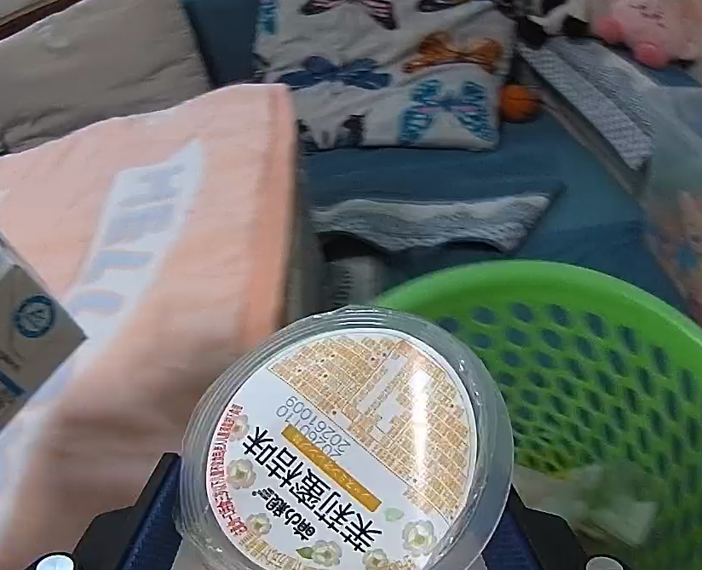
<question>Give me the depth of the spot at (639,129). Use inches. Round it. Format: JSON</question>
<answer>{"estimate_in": 30}</answer>
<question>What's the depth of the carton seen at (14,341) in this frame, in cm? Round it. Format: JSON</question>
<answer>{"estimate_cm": 14}</answer>
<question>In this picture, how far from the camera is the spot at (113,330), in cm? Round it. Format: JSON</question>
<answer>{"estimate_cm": 31}</answer>
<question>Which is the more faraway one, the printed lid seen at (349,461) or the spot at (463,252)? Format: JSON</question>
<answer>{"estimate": "spot at (463,252)"}</answer>
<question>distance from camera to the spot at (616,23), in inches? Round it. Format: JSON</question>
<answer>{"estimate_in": 35}</answer>
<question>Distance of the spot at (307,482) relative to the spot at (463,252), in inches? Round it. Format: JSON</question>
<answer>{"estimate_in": 28}</answer>
